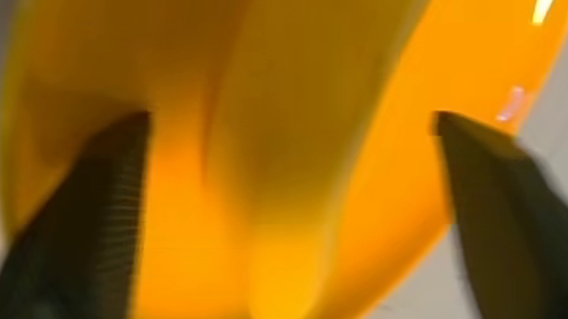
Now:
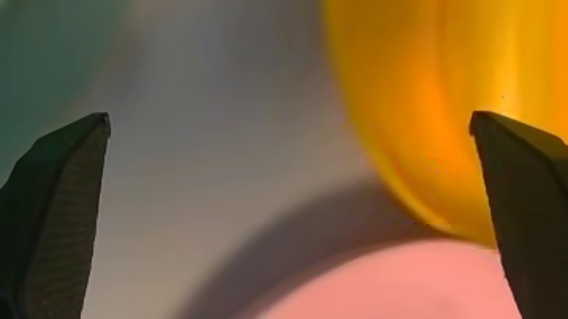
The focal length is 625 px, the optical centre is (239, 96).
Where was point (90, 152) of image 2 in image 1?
on the gripper
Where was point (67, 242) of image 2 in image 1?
on the gripper
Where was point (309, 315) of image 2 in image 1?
out of view
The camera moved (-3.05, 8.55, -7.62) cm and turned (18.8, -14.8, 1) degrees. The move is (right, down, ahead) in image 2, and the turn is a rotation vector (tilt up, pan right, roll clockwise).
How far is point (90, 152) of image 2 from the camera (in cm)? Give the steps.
Same point in image 1: it moves with the camera, so can't triangulate
Depth by eye ≈ 11.5 cm
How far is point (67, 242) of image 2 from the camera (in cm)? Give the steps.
Same point in image 1: it moves with the camera, so can't triangulate
Depth by eye ≈ 9.9 cm
